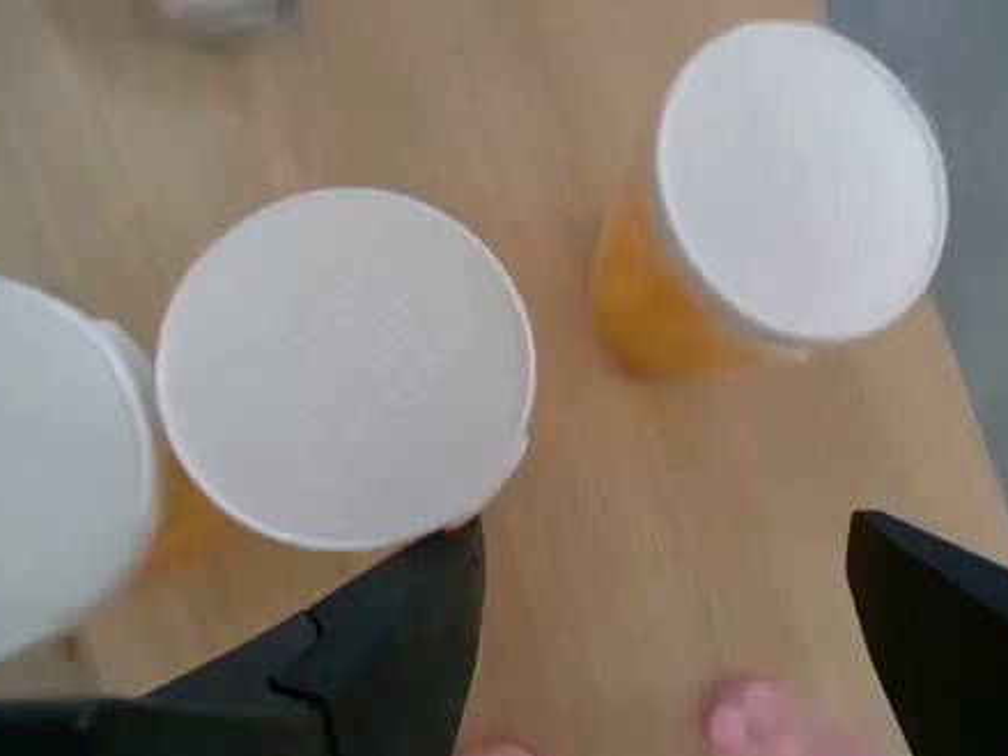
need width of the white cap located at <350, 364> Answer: approx. 4.4cm
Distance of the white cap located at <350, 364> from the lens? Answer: approx. 9.1cm
